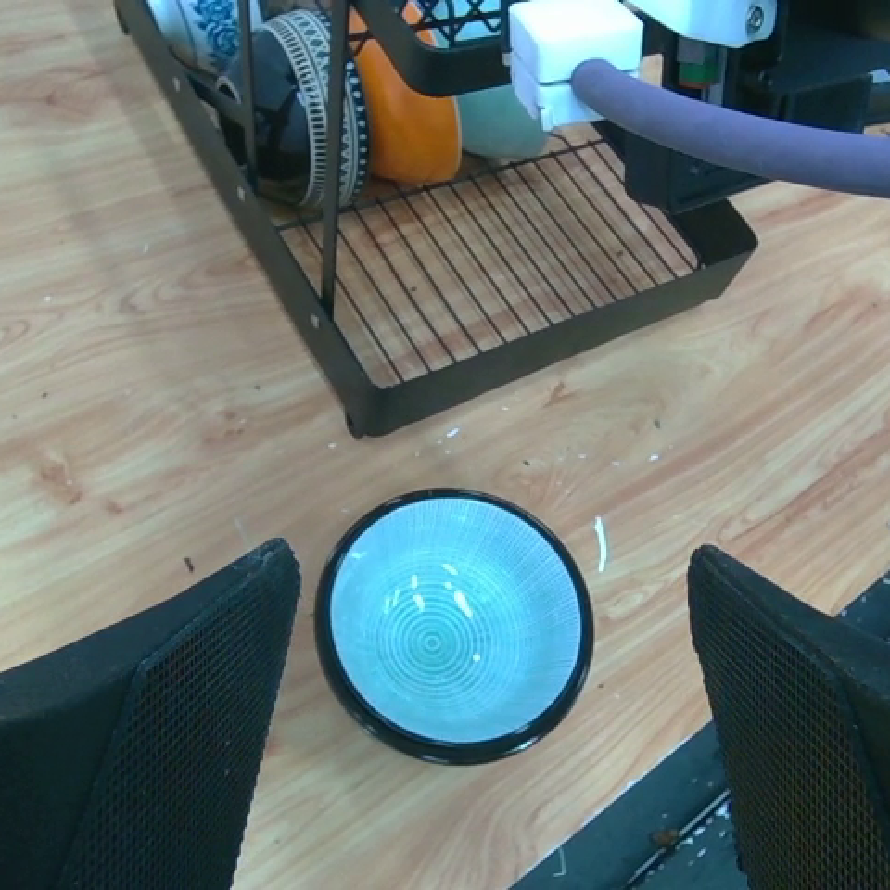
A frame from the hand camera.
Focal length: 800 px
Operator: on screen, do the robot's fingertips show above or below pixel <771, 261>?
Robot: The robot's fingertips appear below pixel <771, 261> in the image.
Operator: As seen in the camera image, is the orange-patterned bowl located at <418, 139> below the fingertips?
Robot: No.
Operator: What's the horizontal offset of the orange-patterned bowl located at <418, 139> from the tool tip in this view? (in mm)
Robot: My estimate is 52 millimeters left.
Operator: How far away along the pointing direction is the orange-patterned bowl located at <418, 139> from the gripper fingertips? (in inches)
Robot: 14.4 inches or so.
